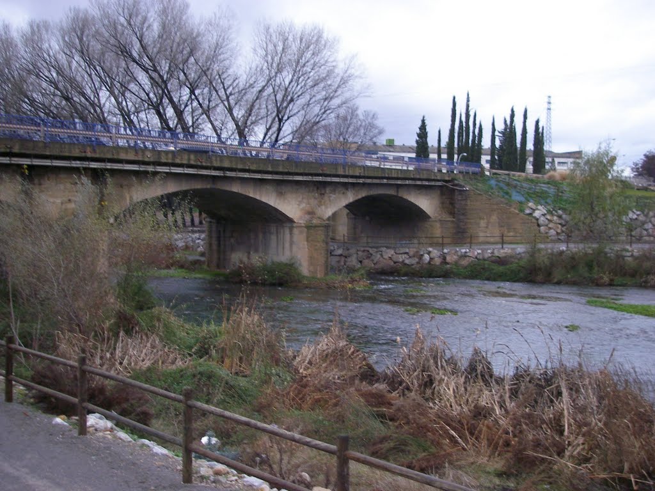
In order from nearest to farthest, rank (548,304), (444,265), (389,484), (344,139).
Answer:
(389,484), (548,304), (444,265), (344,139)

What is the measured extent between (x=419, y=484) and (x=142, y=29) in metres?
37.5

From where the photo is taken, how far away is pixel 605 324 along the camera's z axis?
20.2m

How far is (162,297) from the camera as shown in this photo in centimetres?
2445

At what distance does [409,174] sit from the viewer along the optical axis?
129 feet

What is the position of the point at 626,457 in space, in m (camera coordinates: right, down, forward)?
(3.29, 2.33, 7.57)

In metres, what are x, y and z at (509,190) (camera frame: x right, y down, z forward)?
(11.97, -3.60, 45.25)

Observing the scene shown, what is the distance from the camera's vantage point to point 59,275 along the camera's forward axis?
1162cm

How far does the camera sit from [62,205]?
2258 centimetres

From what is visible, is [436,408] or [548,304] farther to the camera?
[548,304]

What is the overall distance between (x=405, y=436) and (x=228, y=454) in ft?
7.60

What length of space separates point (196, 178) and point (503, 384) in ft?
66.2

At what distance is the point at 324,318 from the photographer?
21.0 metres

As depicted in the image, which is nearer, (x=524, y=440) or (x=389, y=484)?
(x=389, y=484)

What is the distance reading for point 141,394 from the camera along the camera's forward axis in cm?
883

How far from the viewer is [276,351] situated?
1198 centimetres

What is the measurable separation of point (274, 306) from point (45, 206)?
10.1 meters

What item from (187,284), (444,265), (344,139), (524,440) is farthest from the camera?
(344,139)

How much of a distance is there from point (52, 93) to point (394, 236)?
75.2ft

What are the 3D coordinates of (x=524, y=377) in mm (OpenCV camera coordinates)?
(2932, 1969, 10258)

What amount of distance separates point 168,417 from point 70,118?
3584 centimetres

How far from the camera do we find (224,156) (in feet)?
94.1
